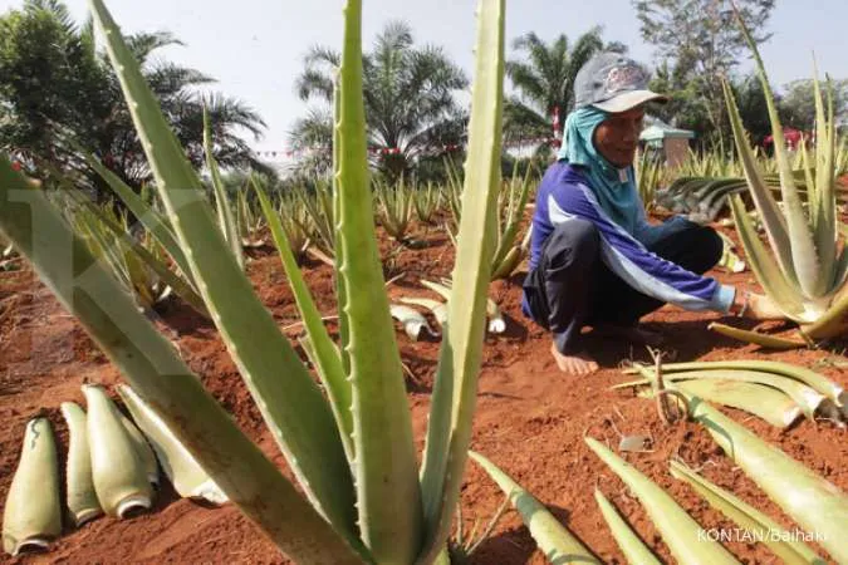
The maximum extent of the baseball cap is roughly 0.25 m.
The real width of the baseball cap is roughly 0.16 m.
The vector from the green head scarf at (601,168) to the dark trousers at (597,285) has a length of 0.34 m.
